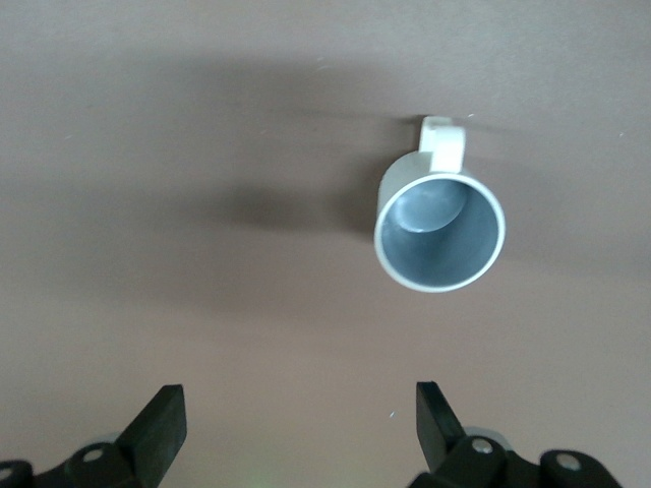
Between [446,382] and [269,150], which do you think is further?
[446,382]

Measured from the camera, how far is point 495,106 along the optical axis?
1.008 feet

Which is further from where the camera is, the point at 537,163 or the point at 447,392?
the point at 447,392

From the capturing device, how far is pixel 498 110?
1.011ft

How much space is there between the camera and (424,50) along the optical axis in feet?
0.975

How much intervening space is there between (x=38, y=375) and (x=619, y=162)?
2.204 feet

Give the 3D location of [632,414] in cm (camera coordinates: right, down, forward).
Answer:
(32.1, 17.8, 41.1)

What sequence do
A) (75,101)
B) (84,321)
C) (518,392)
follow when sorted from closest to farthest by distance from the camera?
(75,101) → (518,392) → (84,321)

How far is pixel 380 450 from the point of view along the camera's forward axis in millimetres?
478

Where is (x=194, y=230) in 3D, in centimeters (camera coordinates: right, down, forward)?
(-13.0, -1.5, 38.4)

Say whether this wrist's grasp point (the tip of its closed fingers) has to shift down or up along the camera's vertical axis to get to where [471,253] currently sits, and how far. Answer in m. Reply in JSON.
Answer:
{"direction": "up", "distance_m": 0.054}

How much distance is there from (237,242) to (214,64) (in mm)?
159

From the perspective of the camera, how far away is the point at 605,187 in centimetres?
32.2

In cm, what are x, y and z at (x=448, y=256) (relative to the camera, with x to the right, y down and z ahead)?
(9.2, 0.9, 30.3)

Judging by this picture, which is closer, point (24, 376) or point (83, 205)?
point (83, 205)

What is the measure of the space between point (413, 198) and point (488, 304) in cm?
13.4

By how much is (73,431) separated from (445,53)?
2.094ft

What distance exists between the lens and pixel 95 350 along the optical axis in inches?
18.34

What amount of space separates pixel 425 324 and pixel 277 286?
155 mm

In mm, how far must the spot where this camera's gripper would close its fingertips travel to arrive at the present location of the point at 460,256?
176

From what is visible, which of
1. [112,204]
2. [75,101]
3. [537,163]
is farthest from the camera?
[112,204]

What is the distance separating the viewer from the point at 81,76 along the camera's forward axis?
0.336 metres

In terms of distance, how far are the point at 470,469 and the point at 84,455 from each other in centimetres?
9.8

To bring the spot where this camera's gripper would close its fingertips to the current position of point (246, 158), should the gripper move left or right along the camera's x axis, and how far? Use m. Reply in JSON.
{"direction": "left", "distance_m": 0.061}

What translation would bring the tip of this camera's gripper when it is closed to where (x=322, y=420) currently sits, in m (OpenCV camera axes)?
(0.005, 0.149, 0.304)

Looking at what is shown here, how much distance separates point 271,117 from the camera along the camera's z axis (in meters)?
0.332

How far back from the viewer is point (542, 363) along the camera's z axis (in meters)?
0.399
